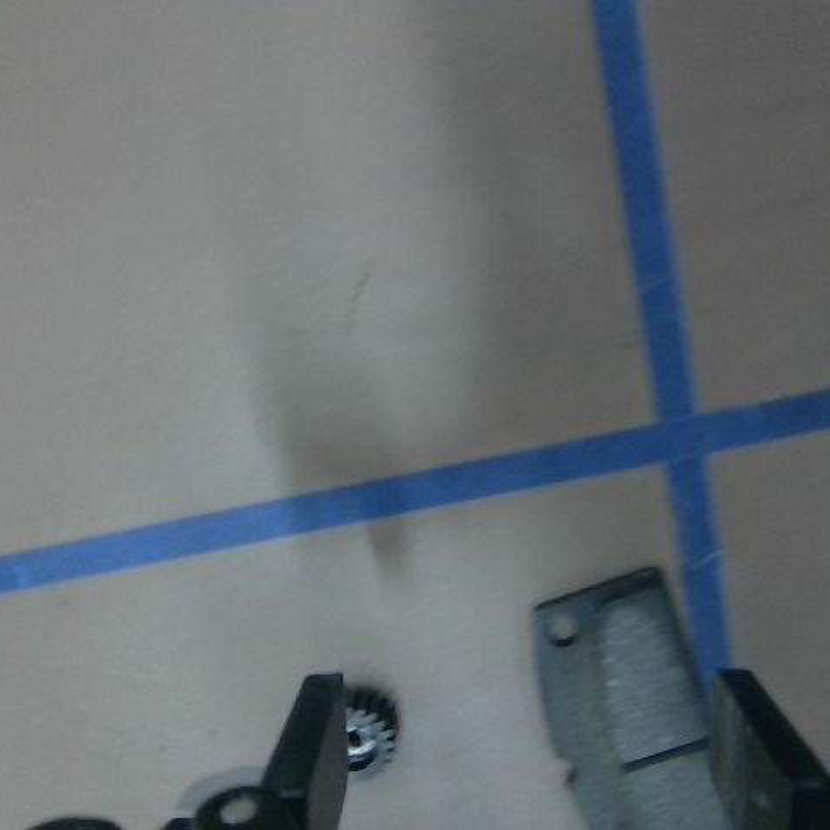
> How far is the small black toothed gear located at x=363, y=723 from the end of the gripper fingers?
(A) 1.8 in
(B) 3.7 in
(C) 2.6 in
(C)
